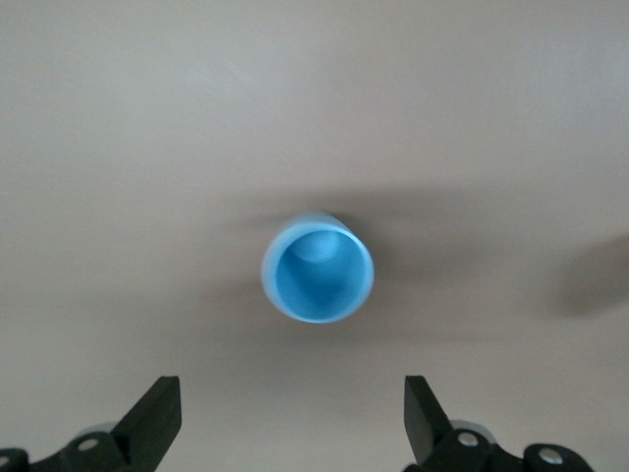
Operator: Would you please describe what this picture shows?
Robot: A blue cup, seen from above with its open end facing the camera, is on a plain pale grey surface, with two black gripper fingers at the bottom edge and soft shadows around.
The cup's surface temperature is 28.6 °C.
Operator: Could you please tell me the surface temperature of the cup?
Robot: 28.6 °C
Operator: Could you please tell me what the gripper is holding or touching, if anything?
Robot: Nothing
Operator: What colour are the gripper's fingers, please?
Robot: Black
Operator: If you measured straight from the blue cup at [316, 267] to pixel [251, 99] with a ruler, what would you get? Tell me briefly.
Robot: The distance is about 17.3 cm.
